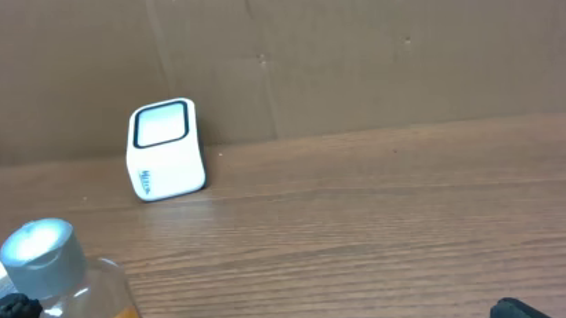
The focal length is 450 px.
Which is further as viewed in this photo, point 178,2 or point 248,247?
point 178,2

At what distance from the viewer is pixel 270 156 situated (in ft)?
1.999

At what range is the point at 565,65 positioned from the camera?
54.0cm

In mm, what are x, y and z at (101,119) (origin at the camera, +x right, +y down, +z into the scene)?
(-293, -64, 712)

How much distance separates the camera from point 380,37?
1.857 ft

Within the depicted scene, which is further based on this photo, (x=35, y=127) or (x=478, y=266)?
(x=35, y=127)

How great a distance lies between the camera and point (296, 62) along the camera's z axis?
1.979 ft

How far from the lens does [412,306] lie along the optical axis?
0.330 m

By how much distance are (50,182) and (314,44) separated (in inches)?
17.55

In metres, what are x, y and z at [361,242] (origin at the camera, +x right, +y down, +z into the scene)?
(0.071, 0.076, 0.407)

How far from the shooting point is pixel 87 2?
0.620 metres

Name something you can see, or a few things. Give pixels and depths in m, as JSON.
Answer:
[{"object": "scanner", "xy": [165, 150], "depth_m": 0.536}, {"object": "brown cardboard wall", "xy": [390, 21], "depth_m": 0.554}]

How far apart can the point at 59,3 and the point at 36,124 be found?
22.4cm

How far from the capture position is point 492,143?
20.68 inches

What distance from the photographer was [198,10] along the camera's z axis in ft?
1.952

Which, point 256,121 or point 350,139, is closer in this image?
point 350,139

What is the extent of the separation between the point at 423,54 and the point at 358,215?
24.5 cm

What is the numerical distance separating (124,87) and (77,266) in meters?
0.522
